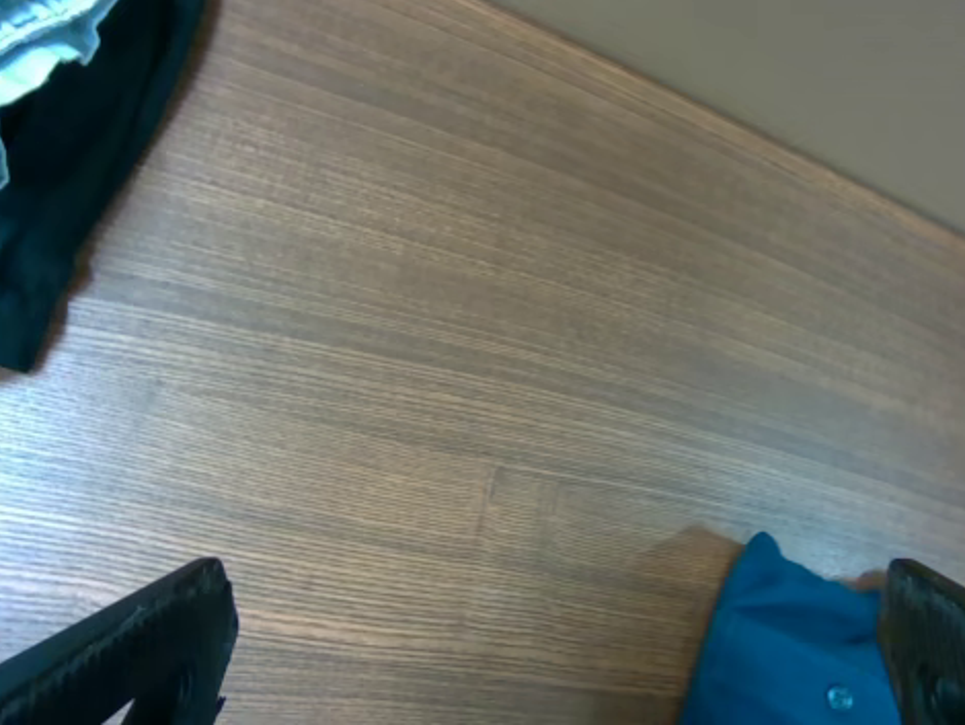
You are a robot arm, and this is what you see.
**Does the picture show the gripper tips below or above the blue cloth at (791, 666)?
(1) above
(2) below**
(1)

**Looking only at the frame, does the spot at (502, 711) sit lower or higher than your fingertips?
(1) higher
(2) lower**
(2)

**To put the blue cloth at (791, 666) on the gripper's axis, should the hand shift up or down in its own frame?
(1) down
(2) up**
(1)

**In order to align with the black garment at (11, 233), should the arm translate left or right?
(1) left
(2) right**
(1)

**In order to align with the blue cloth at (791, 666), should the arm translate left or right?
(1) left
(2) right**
(2)

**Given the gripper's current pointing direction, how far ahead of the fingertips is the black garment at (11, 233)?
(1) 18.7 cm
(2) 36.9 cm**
(1)

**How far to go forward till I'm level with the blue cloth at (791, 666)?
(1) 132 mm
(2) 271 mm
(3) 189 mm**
(3)

